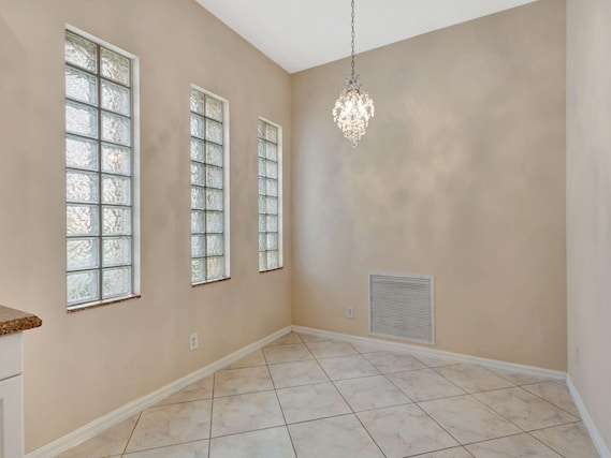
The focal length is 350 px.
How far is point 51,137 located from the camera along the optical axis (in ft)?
5.95

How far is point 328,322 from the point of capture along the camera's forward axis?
12.3 ft

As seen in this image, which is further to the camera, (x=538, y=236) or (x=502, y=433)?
(x=538, y=236)

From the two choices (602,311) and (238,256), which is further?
(238,256)

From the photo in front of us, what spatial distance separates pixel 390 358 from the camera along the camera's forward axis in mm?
3162

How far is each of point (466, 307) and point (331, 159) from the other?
1934 millimetres

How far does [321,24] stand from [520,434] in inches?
130

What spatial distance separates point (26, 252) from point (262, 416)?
1608mm

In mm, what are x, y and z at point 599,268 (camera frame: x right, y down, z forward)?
(1575, 212, 1853)

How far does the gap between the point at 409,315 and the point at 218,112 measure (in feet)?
8.33

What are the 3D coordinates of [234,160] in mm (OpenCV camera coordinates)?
(-633, -614, 3116)

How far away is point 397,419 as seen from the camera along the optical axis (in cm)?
216

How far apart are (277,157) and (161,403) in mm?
2572

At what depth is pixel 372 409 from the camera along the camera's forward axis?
2290 mm

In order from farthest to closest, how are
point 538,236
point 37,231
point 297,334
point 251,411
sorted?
point 297,334 > point 538,236 > point 251,411 > point 37,231

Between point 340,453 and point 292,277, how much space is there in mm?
2257

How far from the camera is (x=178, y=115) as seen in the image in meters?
2.55

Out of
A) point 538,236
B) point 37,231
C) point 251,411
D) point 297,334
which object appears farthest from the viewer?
point 297,334

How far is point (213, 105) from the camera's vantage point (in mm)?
2973

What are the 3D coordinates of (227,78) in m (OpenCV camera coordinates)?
(-0.68, -1.30, 3.02)

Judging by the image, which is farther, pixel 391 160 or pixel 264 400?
pixel 391 160

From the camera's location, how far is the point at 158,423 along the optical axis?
2130 mm

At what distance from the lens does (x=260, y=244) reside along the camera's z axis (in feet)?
11.8
